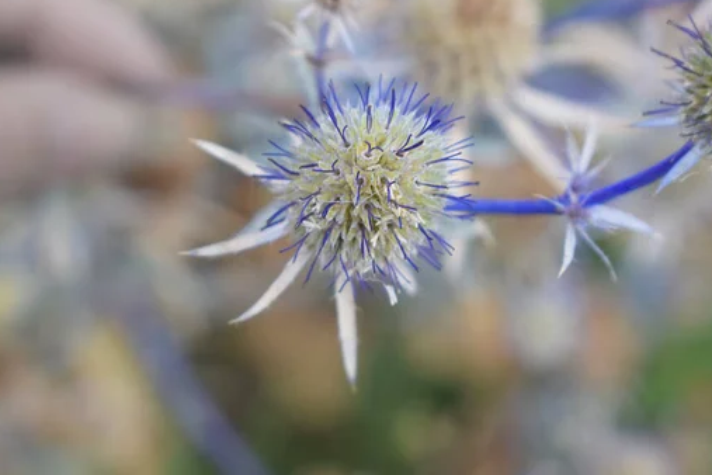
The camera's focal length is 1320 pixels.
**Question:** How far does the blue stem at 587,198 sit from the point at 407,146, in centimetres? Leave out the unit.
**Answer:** 1.4

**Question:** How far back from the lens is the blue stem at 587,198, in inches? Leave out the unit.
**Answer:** 3.9

